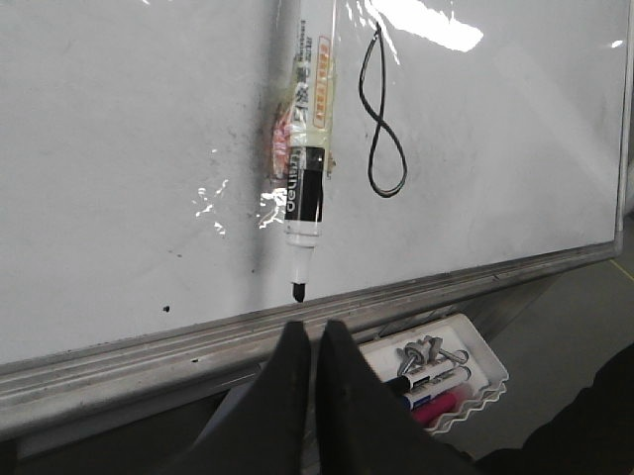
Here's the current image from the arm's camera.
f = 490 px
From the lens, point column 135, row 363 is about 17 cm away.
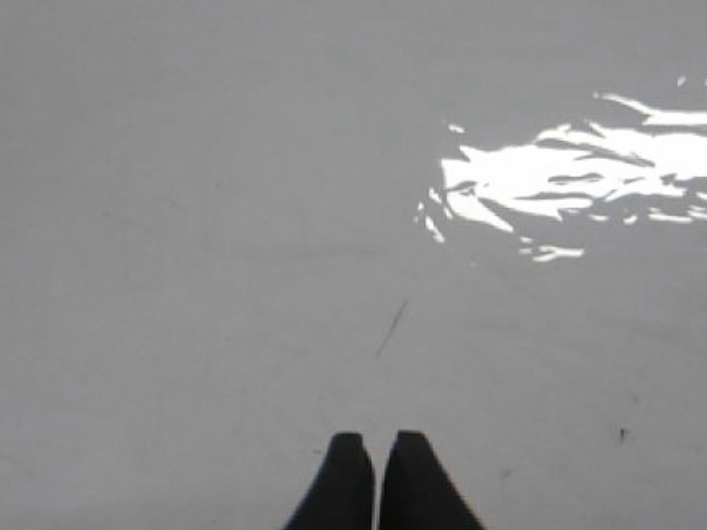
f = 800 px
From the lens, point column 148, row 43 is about 27 cm away.
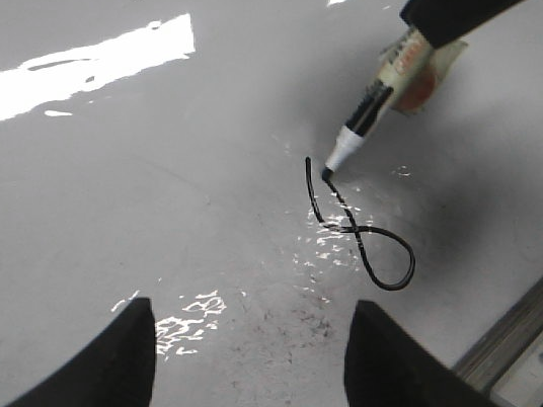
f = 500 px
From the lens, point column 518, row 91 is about 37 cm away.
